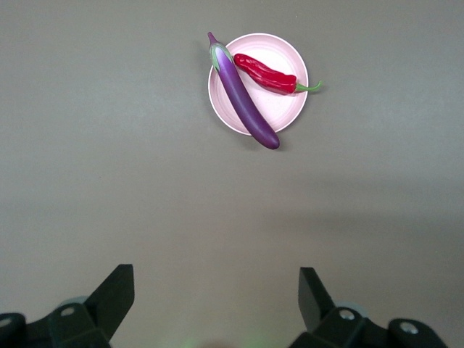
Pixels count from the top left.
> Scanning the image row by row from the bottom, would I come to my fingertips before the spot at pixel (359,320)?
No.
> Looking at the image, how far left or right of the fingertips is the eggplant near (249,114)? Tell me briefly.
Approximately 3.7 centimeters to the right.
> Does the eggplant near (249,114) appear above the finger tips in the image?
Yes.
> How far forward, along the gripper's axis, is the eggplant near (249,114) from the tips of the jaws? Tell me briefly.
38.0 centimeters along the approach axis.
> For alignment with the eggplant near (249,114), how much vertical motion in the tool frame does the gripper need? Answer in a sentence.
That's 14.8 centimeters up, gripper frame.
